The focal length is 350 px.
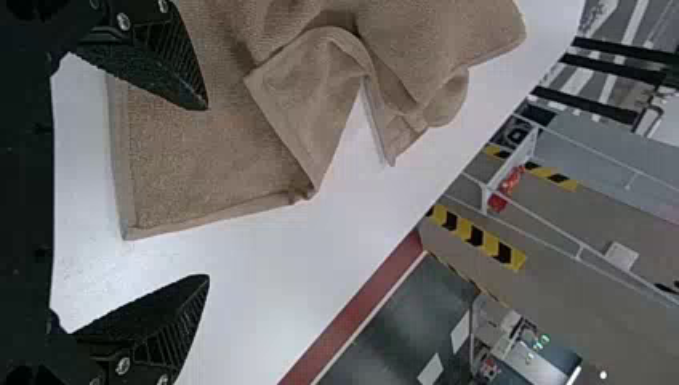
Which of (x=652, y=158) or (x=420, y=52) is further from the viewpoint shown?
(x=652, y=158)

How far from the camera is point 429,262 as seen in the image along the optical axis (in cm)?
353.1

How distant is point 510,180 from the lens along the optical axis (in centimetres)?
211.6

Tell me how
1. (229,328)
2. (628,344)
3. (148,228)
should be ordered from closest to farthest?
(148,228), (229,328), (628,344)

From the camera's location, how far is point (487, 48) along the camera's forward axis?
1.088 feet

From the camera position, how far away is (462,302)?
5.67m

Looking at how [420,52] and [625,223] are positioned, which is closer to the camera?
[420,52]

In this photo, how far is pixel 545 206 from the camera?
7.241ft

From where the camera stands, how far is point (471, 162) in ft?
8.29

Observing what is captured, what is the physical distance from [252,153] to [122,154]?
0.10 meters

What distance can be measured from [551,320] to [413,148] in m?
2.33

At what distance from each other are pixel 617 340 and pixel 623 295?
10.48 inches

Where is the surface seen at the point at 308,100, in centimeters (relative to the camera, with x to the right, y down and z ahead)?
(-3.2, -7.8, 30.1)

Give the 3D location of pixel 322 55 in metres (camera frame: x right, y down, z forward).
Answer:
(-0.019, -0.116, 0.297)

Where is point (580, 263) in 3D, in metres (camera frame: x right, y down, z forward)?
(1.327, 0.410, 1.940)

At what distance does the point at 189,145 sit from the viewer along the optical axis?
27.1 cm

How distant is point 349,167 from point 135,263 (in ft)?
0.80

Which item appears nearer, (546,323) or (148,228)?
(148,228)

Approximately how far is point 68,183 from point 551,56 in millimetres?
849

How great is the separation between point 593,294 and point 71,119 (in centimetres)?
229.0

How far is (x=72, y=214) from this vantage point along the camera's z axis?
0.23m

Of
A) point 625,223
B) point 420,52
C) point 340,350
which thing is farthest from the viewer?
point 340,350

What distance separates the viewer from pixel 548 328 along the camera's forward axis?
2.37 meters
